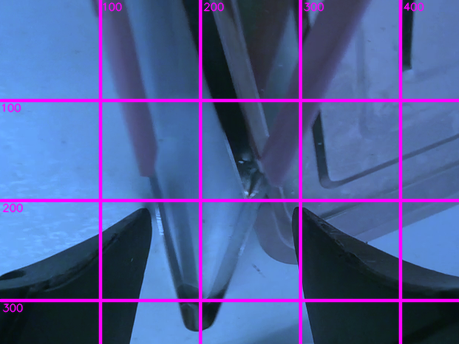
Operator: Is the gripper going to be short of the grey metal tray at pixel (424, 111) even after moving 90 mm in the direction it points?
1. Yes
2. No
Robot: 2
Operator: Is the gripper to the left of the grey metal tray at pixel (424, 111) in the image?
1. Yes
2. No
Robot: 1
